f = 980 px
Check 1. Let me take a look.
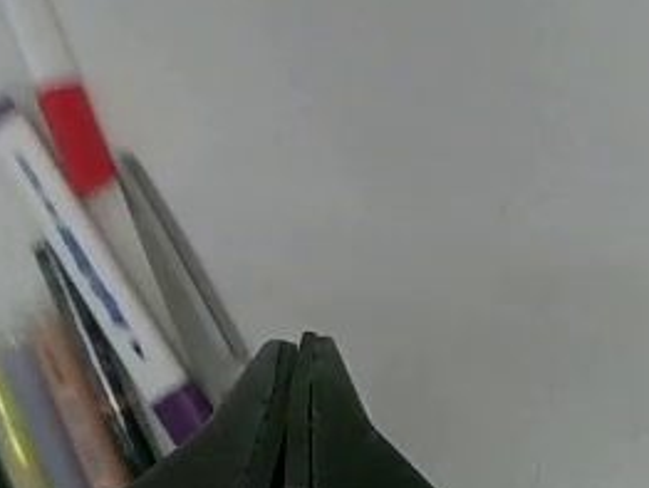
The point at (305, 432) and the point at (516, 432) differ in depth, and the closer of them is the point at (305, 432).
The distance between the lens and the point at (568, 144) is two hundred twenty-seven millimetres.
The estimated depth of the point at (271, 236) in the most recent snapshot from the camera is two hundred fifty-four millimetres.
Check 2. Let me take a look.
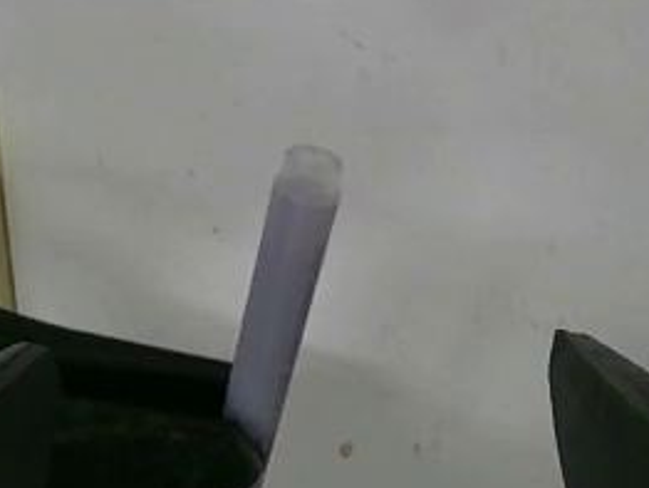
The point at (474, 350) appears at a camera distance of two hundred fifty-five millimetres.
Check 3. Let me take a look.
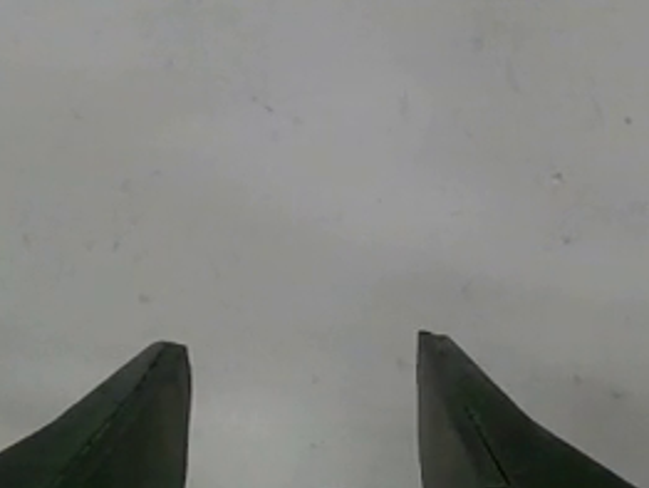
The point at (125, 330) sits three hundred seventeen millimetres from the camera.
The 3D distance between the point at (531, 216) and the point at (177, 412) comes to one hundred twenty-six millimetres.
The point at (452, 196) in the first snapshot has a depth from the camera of two hundred thirty-seven millimetres.
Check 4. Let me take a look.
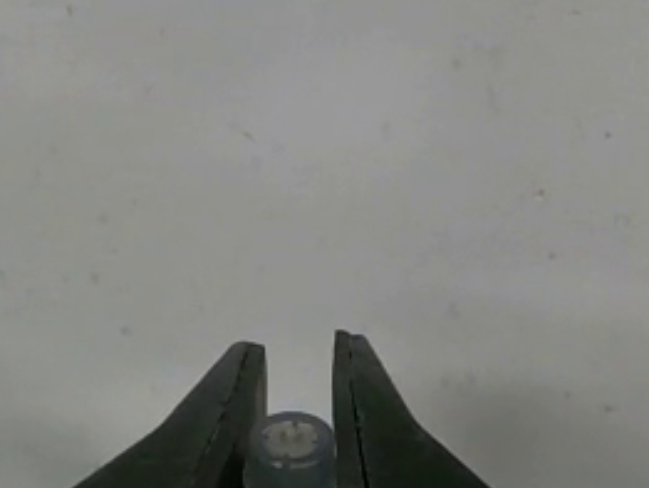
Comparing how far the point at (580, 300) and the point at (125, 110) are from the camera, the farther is the point at (125, 110).
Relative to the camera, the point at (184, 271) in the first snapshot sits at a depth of two hundred sixty-one millimetres.
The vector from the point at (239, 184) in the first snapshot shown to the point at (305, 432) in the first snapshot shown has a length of one hundred fifty-eight millimetres.
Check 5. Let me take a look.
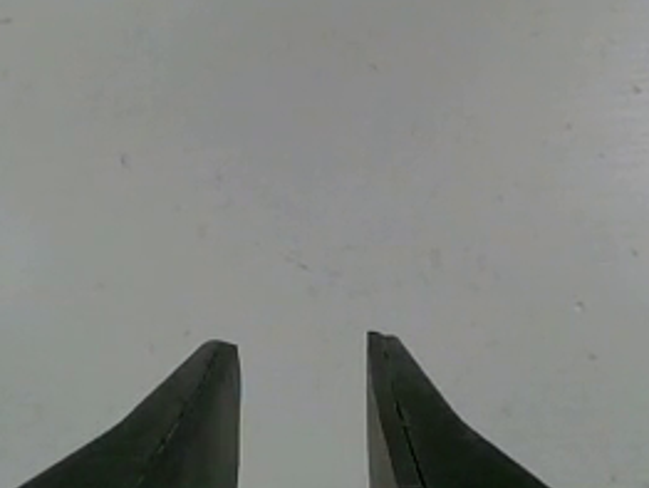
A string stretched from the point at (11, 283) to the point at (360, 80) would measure one hundred fifty millimetres.
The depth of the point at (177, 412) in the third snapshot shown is one hundred thirty-five millimetres.
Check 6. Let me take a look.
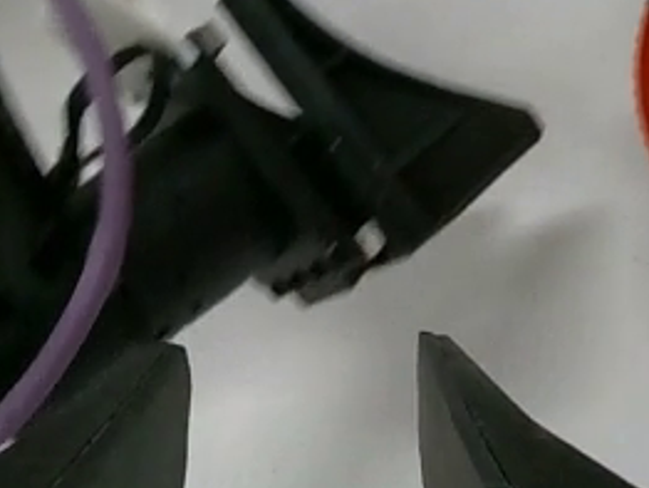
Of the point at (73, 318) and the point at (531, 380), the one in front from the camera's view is the point at (73, 318).
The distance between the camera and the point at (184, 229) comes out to two hundred eighty-six millimetres.
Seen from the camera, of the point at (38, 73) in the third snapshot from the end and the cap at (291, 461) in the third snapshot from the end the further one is the point at (38, 73) in the third snapshot from the end.
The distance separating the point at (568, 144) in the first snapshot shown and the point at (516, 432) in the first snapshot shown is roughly seventy millimetres.
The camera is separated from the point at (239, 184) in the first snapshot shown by two hundred fifty-five millimetres.
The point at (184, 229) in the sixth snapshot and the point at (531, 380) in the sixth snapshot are one hundred seventy-eight millimetres apart.
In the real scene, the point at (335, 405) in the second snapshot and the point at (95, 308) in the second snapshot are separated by one hundred six millimetres, point to point.
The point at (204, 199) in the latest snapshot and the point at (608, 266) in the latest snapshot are one hundred seventy-nine millimetres apart.
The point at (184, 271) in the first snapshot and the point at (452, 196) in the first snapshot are seventy-five millimetres apart.
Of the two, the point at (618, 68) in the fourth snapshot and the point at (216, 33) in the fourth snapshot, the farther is the point at (216, 33) in the fourth snapshot.
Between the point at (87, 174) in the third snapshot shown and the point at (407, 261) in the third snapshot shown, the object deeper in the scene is the point at (87, 174) in the third snapshot shown.
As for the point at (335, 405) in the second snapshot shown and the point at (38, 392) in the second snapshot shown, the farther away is the point at (335, 405) in the second snapshot shown.
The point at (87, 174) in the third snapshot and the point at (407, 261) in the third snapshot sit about one hundred twenty millimetres from each other.
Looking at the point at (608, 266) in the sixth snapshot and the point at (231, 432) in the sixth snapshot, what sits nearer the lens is the point at (608, 266) in the sixth snapshot.
